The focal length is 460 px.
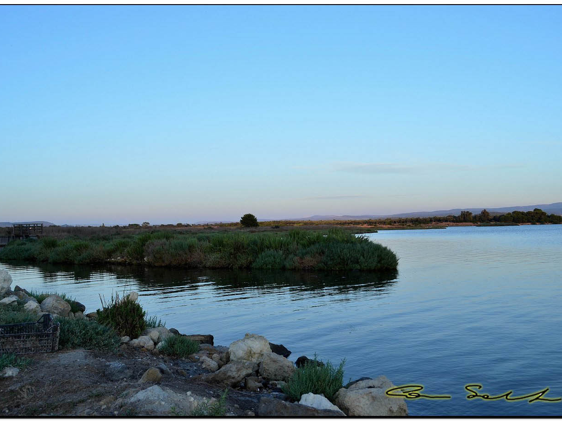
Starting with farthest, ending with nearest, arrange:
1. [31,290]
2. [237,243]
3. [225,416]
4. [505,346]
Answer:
[237,243] → [31,290] → [505,346] → [225,416]

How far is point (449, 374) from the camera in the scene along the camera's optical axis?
781 centimetres

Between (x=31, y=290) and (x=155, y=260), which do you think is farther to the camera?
(x=155, y=260)

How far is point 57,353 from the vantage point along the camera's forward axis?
705cm

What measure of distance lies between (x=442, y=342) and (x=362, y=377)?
10.7 feet

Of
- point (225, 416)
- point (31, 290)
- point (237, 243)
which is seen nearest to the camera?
point (225, 416)

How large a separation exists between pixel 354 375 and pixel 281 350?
1.87 m

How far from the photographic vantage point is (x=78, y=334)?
7828 mm

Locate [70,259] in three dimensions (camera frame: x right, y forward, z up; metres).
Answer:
(-15.26, 33.67, -3.57)

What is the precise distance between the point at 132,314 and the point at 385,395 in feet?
18.9

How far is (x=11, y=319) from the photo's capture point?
796 centimetres

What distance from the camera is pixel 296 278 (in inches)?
861

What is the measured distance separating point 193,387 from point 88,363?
1.71 m

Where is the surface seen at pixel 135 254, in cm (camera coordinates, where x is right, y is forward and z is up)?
(-981, 3118, -297)

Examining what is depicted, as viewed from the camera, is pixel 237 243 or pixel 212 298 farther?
pixel 237 243

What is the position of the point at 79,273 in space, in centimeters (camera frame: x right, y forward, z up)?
(-1178, 2704, -367)

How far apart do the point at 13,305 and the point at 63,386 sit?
5.07 meters

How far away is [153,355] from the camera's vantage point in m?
8.37

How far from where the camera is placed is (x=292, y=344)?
33.8 feet

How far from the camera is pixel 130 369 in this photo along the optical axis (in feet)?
21.6

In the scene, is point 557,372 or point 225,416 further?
point 557,372

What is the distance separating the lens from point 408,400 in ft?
22.2

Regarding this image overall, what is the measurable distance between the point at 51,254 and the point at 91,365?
32.2m
